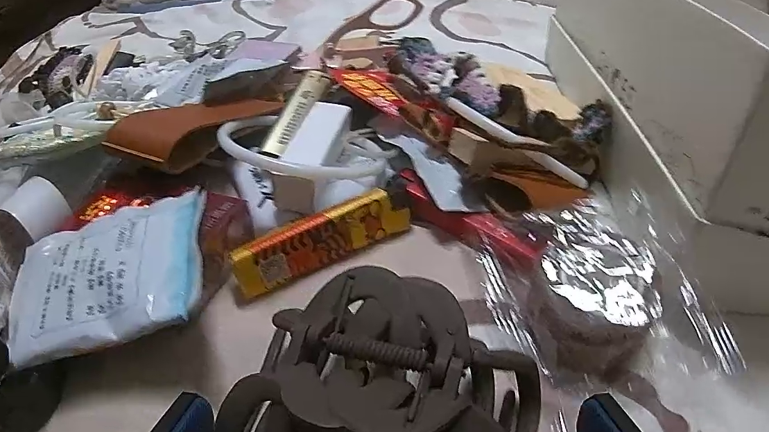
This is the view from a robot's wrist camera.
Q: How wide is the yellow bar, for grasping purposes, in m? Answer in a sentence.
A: The yellow bar measures 0.021 meters across.
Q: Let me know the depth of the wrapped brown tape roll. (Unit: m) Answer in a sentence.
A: The distance from the camera to the wrapped brown tape roll is 0.122 meters.
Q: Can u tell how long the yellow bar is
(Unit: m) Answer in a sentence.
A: Physically, the yellow bar is about 0.071 meters in length.
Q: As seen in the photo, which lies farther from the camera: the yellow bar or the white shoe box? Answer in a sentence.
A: Seen from the camera, of the yellow bar and the white shoe box the further one is the yellow bar.
